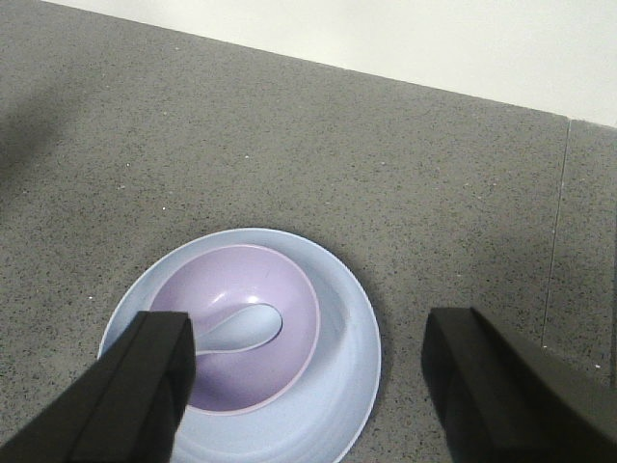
Operator: In this picture, how far from the camera is the surface at (415, 145)?
Robot: 54.4 centimetres.
Operator: From the surface at (481, 182), how far is the surface at (1, 393)?
Robot: 48.2 centimetres.
Operator: What's the camera depth reading for the surface at (481, 182)?
Robot: 50.9 centimetres.
Operator: Does the surface at (36, 22) lie farther from the camera than the surface at (1, 393)? Return a boolean.
Robot: True
Operator: how far between the surface at (415, 145) and the surface at (36, 22)
Robot: 58.5 centimetres.
